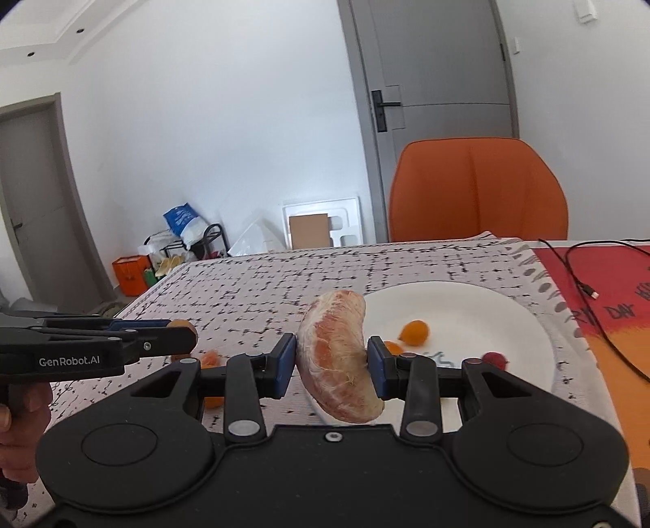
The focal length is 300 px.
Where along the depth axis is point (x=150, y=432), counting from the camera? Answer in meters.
0.05
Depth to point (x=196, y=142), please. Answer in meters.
1.74
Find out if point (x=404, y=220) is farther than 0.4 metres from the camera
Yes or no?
yes
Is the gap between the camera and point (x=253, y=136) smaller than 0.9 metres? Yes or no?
no
